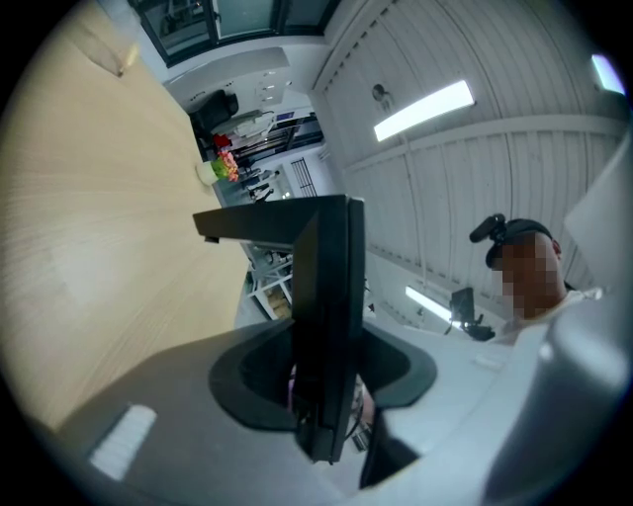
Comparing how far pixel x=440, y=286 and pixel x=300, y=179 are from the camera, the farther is pixel x=300, y=179.
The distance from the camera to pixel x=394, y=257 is 2.7 m.
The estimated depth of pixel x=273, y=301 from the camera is 2.6 m.
